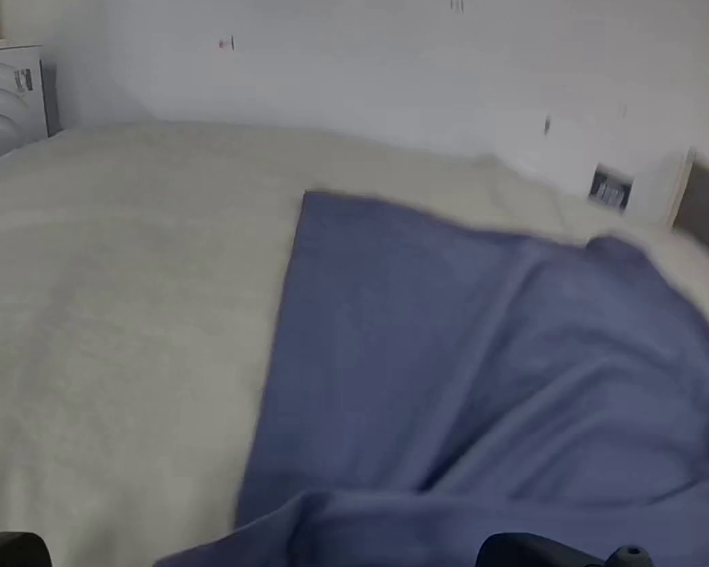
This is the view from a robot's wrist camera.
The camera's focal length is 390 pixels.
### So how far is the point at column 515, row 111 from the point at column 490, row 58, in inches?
roughly 6.9 in

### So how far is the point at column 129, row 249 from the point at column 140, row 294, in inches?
roughly 3.0 in

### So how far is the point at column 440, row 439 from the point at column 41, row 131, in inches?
roughly 53.9 in

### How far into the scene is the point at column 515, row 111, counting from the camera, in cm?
roughly 109.1 cm

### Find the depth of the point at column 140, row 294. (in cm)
roughly 25.3 cm

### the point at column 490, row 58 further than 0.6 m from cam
yep

